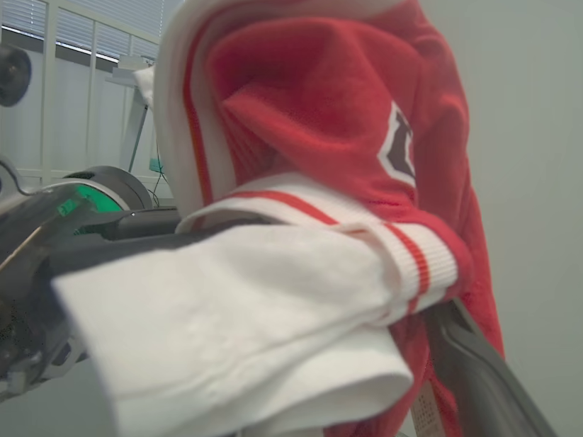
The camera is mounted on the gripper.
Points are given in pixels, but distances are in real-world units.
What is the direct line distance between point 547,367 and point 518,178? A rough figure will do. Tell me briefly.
Around 34 cm.
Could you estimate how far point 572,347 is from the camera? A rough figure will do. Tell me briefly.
I'd say 52 cm.
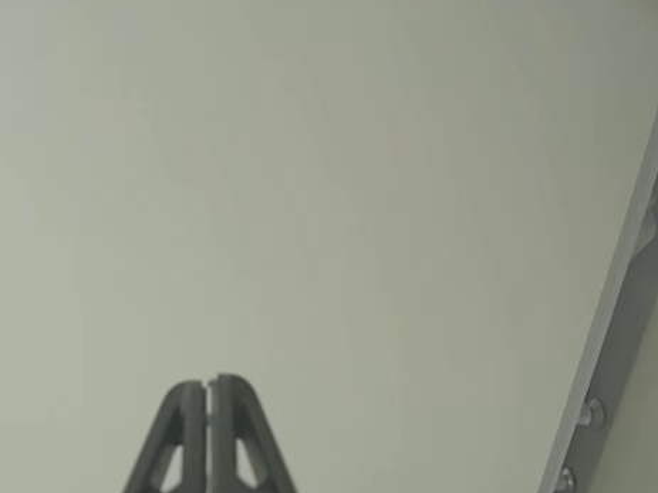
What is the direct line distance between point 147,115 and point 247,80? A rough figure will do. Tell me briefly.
Around 10 cm.
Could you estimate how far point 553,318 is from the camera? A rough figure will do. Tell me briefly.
I'd say 84 cm.
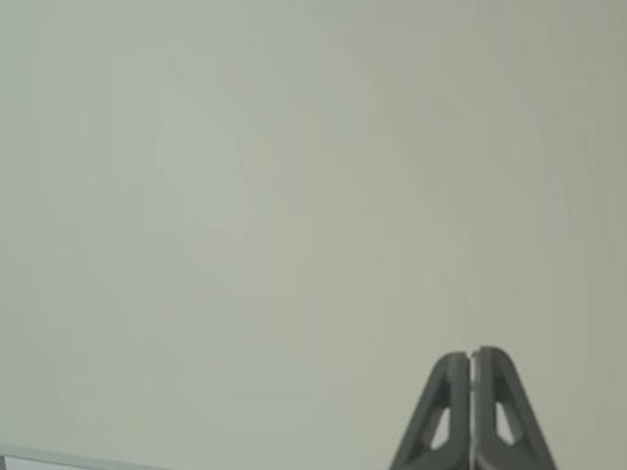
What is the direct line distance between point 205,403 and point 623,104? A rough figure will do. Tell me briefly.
Around 66 cm.
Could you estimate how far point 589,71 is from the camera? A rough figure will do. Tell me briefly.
I'd say 62 cm.
